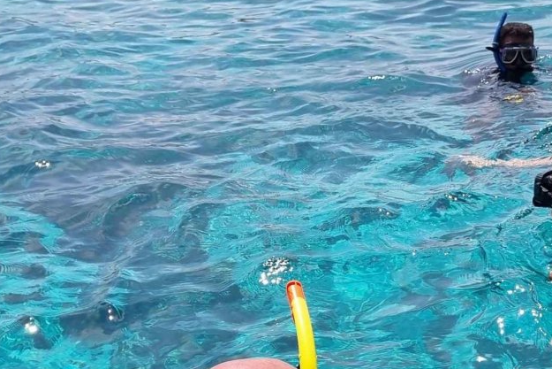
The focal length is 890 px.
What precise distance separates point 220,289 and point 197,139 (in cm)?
257

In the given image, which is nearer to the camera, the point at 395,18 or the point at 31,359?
the point at 31,359

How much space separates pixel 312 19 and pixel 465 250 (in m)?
6.80

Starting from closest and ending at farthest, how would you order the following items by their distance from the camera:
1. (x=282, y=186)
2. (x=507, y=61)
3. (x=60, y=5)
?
(x=282, y=186), (x=507, y=61), (x=60, y=5)

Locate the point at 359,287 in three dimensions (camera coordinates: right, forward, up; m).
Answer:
(0.46, 4.86, -0.56)

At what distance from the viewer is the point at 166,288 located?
4.92 meters

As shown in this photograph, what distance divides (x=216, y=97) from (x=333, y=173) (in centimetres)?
234

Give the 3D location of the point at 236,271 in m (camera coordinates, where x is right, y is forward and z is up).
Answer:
(-0.23, 5.07, -0.49)

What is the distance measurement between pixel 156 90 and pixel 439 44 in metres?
3.20

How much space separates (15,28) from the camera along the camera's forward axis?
39.0 feet

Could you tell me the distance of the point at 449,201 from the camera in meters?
5.75

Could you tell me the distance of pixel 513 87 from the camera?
7.96 meters

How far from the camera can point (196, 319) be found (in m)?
4.60

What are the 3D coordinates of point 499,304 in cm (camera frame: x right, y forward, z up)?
(114, 453, -61)

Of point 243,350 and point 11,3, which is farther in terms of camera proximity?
point 11,3

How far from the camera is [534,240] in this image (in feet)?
16.8

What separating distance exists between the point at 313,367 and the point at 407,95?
6192mm

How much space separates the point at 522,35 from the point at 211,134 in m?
2.86

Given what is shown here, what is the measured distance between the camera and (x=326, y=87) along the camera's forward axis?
8.47m

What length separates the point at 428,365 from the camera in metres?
4.10

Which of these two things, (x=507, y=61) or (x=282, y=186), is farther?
(x=507, y=61)

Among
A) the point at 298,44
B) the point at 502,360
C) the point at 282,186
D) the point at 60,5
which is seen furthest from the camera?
the point at 60,5

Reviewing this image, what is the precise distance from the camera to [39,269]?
5.24m
